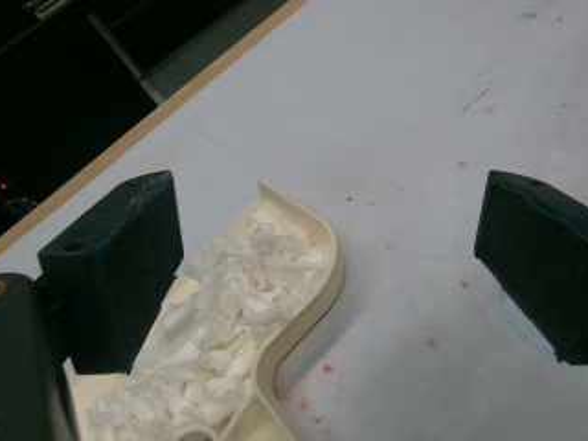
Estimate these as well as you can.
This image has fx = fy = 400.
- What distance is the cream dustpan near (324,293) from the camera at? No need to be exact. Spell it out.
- eighteen centimetres
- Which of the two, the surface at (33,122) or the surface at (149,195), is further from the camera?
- the surface at (33,122)
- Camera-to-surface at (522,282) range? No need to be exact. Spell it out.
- nine centimetres
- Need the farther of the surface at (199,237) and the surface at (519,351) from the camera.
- the surface at (199,237)
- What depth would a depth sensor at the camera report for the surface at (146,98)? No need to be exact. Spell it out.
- one hundred sixty-six centimetres
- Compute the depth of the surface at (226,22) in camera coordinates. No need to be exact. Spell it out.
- one hundred sixty-seven centimetres
